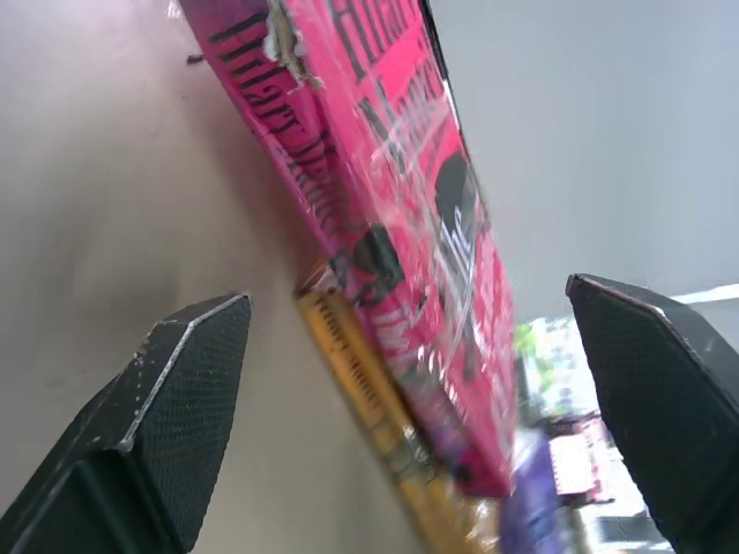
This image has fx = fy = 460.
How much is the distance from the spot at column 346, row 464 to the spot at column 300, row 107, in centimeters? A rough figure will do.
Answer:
13 centimeters
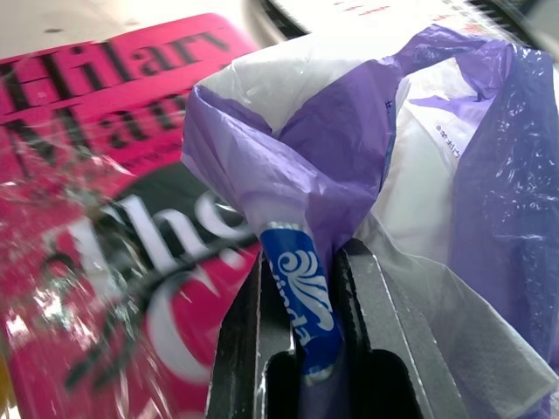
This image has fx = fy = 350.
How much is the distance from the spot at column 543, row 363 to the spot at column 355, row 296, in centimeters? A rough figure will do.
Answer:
4 centimeters
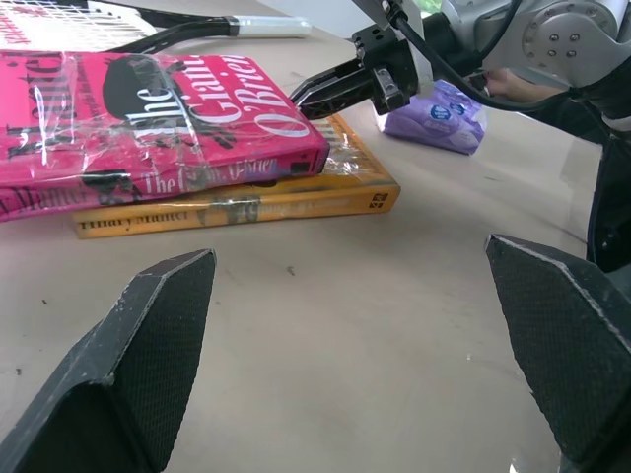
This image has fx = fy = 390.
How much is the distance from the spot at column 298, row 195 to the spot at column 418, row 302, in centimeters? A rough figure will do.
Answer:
10 centimeters
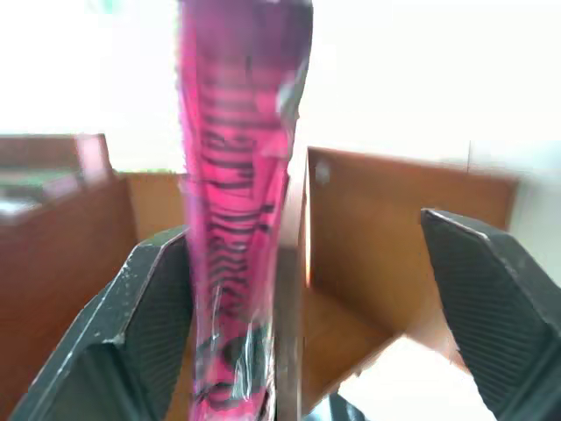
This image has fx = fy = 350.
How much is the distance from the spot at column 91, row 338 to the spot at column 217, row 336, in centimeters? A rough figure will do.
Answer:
3 centimeters
